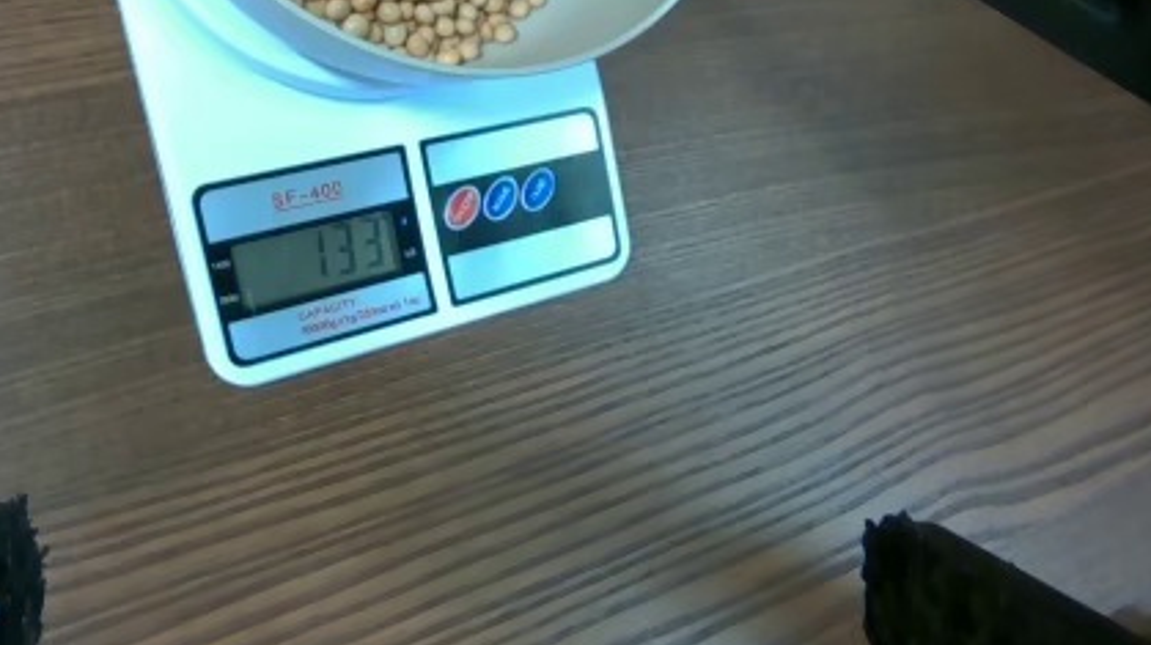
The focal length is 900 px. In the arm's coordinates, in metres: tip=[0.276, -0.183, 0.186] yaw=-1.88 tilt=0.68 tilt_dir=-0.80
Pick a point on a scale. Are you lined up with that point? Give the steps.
Scale: pixel (391, 209)
Going straight down, the gripper lands at: (241, 426)
Error right in the image ≈ 0.042 m
Error up in the image ≈ 0.069 m
Image right, in the arm's axes = (cos(yaw), sin(yaw)) = (cos(-1.88), sin(-1.88)) = (-0.304, -0.953)
Image up, in the arm's axes = (-sin(yaw), cos(yaw)) = (0.953, -0.304)
Move = error right × image right + error up × image up = 0.042 × (-0.304, -0.953) + 0.069 × (0.953, -0.304) = (0.053, -0.061) m
New position = tip + move = (0.276, -0.183) + (0.053, -0.061) = (0.329, -0.244) m
Distance to move = √(0.053² + (-0.061)²) = 0.081 m
Lined up (within 0.02 m)? 0.081 ≥ 0.02, so no
